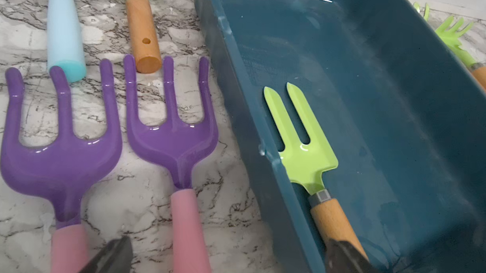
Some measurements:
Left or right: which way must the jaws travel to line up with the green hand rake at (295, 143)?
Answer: right
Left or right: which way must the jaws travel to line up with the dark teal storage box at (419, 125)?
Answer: right
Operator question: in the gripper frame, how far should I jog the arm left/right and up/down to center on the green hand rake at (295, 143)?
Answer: 2.3 in right; 1.9 in down
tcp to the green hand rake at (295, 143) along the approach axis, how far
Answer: ~5.0 in
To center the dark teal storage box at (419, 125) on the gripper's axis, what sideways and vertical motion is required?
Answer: 8.3 in right; 2.6 in down
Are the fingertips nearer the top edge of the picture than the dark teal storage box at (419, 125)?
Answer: no
